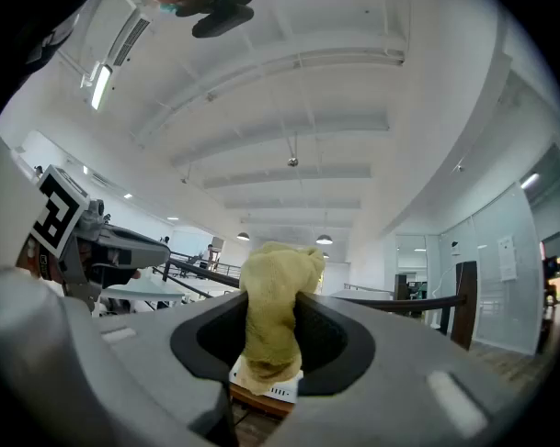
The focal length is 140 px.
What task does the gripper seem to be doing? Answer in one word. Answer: Holding
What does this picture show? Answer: A gripper holds a yellow cloth between its dark jaws in a large white room, seen through a wide-angle lens.
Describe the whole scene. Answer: A wide-angle view from a gripper shows a crumpled yellow cloth held between its dark jaws. Behind it is a bright indoor space with a high white ceiling, beams, hanging lamps and railings. On the left is some grey and black equipment with a black-and-white square marker, and on the right are pale panels and a dark post.
What's the range from the camera to the surface at (258, 274) in metres? Answer: 0.10 m
